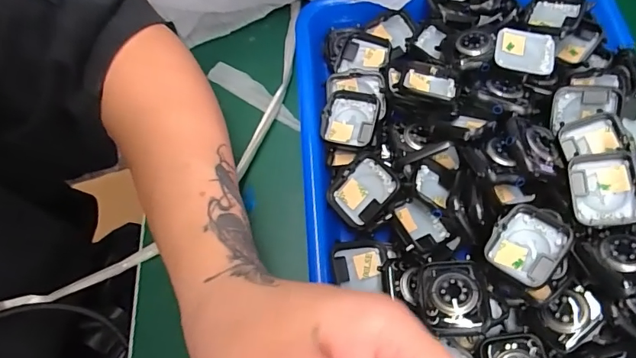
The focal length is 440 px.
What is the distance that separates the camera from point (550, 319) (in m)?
0.238

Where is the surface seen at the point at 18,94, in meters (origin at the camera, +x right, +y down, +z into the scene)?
(-0.167, -0.048, 0.270)

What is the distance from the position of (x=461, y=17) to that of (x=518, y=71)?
0.065 meters

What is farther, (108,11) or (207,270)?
(108,11)

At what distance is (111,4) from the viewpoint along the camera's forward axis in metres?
0.290

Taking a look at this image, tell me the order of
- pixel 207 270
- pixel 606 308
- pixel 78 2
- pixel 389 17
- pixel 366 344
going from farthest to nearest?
pixel 389 17, pixel 78 2, pixel 606 308, pixel 207 270, pixel 366 344

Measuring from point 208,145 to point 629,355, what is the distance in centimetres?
26.2

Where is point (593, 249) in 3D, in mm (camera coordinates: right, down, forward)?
(157, 40, 238)

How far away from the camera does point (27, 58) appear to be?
260 millimetres

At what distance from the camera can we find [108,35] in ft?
0.933

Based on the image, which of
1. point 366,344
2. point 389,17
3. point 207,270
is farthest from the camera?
point 389,17

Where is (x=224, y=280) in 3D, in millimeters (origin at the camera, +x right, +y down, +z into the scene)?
(-38, 42, 189)

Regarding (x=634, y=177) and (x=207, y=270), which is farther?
(x=634, y=177)

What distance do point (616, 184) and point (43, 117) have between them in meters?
0.349

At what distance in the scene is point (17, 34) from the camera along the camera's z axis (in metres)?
0.256

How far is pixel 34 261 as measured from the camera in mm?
331

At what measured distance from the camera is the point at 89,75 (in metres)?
0.280

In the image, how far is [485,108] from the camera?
0.923 feet

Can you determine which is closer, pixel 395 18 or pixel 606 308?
pixel 606 308

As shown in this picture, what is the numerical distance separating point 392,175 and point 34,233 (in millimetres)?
251

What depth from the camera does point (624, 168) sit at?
24.0 centimetres

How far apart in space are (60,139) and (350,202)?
0.678ft

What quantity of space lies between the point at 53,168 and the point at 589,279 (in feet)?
1.264
